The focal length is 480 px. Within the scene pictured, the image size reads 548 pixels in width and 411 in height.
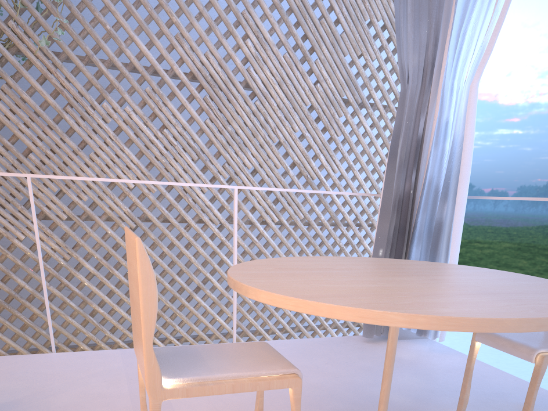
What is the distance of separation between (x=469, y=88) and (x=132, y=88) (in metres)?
2.06

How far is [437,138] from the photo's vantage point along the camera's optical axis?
165 centimetres

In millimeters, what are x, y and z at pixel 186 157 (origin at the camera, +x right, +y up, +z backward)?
(-516, 259, -3173)

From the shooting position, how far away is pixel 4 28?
9.13 ft

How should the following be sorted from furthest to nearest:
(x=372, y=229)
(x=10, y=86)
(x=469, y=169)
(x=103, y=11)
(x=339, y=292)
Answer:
(x=372, y=229) → (x=103, y=11) → (x=10, y=86) → (x=469, y=169) → (x=339, y=292)

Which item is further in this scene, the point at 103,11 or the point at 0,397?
the point at 103,11

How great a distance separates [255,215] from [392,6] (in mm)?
1789

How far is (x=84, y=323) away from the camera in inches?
116

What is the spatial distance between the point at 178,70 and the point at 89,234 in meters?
1.03

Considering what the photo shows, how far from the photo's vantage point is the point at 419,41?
1664 mm

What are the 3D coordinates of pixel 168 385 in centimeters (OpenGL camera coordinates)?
(-15, -24, -63)

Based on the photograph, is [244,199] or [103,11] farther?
[244,199]

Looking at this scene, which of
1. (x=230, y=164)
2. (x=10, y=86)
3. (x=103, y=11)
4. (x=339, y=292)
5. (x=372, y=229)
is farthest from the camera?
(x=372, y=229)

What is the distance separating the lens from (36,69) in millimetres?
4071

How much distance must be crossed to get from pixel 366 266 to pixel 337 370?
1.58 ft

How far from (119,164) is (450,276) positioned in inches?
96.1

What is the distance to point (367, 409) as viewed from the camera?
41.5 inches

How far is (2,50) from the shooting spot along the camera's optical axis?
277cm

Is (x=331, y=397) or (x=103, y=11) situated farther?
(x=103, y=11)

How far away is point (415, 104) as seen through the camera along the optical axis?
167 centimetres

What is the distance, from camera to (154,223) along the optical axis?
10.2 feet

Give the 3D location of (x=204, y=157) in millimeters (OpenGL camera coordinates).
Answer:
(-420, 264, -3222)

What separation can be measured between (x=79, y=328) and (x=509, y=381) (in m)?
2.46
